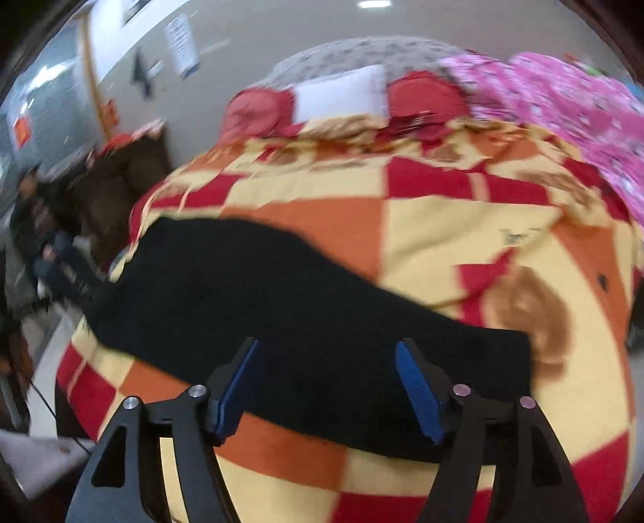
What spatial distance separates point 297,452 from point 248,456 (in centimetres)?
3.9

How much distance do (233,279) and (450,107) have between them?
2.658 feet

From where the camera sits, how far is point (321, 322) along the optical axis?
0.204 metres

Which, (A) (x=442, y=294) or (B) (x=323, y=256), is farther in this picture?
(B) (x=323, y=256)

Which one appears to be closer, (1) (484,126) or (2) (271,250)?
(2) (271,250)

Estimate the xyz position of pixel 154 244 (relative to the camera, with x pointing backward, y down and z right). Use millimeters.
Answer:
(-340, -54, -288)

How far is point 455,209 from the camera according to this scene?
27.2 centimetres

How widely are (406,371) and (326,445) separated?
3.74 inches

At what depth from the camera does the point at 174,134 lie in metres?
1.381

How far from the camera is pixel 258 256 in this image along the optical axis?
272 millimetres

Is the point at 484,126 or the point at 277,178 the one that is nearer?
the point at 277,178

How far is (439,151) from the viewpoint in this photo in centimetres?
60.3

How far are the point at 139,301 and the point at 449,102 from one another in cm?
94.2

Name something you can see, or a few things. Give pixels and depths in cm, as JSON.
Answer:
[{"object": "pants", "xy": [282, 306], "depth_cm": 22.3}]

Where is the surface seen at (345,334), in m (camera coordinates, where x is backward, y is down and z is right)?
(-0.192, 0.046, 0.015)

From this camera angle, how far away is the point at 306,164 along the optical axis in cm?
71.7

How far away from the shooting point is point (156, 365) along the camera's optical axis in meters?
0.206

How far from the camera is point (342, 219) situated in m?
0.296
